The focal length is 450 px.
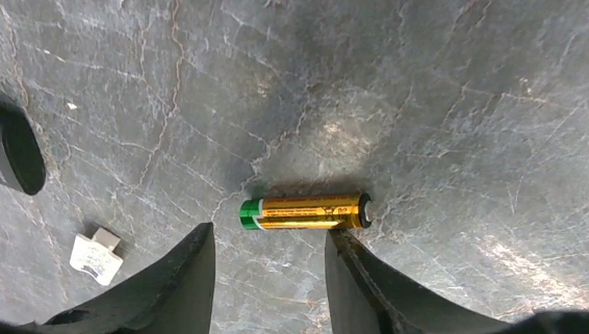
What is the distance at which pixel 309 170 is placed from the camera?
0.135 metres

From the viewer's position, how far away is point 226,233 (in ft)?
0.565

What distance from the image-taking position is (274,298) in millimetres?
195

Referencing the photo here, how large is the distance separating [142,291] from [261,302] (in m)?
0.120

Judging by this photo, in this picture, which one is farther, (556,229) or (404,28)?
(556,229)

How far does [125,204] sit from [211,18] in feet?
0.332

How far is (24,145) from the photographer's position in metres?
0.165

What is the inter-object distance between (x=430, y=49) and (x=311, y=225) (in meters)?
0.064

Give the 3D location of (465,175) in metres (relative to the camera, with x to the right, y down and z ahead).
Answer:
(0.044, 0.002, 0.118)

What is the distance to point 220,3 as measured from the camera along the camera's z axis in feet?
0.351

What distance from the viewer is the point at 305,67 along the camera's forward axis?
11.1 cm

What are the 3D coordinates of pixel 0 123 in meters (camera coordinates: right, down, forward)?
(-0.104, -0.015, 0.154)

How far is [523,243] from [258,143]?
0.265 feet

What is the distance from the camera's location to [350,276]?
3.94 inches

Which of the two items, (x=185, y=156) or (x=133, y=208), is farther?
(x=133, y=208)

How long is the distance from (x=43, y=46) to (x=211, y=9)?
6.3cm

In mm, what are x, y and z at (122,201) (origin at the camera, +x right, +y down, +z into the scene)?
(-71, 14, 181)

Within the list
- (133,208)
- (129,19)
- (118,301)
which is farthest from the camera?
(133,208)

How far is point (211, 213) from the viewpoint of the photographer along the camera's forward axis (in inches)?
6.56

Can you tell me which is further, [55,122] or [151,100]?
[55,122]

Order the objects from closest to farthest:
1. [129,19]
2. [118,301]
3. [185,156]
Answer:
[118,301]
[129,19]
[185,156]

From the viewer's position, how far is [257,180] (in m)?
0.146

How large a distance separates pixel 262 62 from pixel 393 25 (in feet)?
0.111
